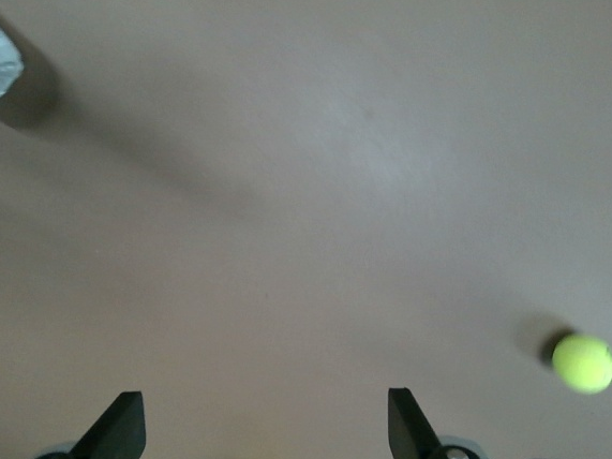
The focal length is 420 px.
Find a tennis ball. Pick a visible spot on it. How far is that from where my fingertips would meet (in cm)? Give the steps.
Where the fingertips would meet: at (266, 395), depth ≈ 16.4 cm
Tennis ball: at (583, 359), depth ≈ 50.2 cm
Ahead = object depth - fingertip depth = 50.2 - 16.4 = 33.8 cm
Right of the fingertips ≈ 36.4 cm
Down from the fingertips ≈ 8.2 cm
Total distance = √(ahead² + right² + down²) = √(33.8² + 36.4² + 8.2²) = 50.3 cm
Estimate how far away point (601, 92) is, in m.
0.438
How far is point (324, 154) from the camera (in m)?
0.429
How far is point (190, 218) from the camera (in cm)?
43.5
